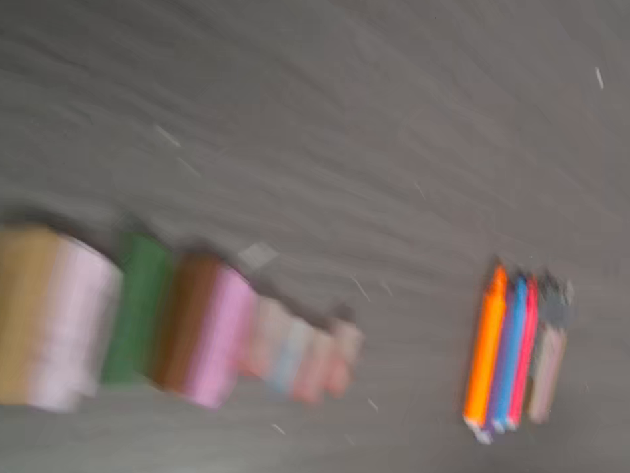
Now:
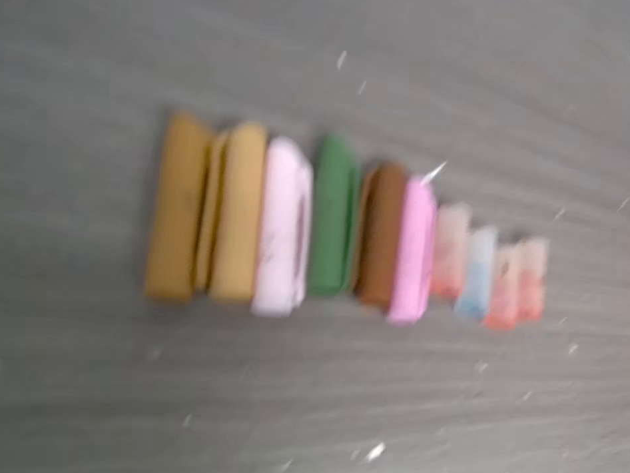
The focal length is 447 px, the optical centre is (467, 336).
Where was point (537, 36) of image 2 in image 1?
[401, 112]
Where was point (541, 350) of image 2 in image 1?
[342, 409]
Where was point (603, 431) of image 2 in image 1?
[386, 469]
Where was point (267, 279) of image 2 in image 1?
[42, 381]
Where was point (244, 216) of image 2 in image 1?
[26, 324]
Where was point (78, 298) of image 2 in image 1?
out of view
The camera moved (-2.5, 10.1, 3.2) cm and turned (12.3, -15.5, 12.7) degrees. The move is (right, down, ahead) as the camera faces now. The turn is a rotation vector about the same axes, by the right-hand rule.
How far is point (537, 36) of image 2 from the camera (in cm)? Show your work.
Match in image 1: (401, 112)
Lens distortion: small, but non-square pixels can throw off triangulation
Estimated depth: about 26.0 cm
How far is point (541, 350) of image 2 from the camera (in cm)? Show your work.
Match in image 1: (342, 409)
Lens distortion: small
With the camera's turn undone = (342, 409) rotated by (-12.3, 15.5, -12.7) degrees = (492, 522)
Parallax in y = 522 - 350 = 172 px
Pixels from centre = 522 - 336 = 186 px
Depth = (focal length * move down - pixels from centre * move ahead) / parallax = (447 * 10.1 - 186 * 3.2) / 172 = (4514.7 - 595.2) / 172 = 3919.5 / 172 = 22.8 cm
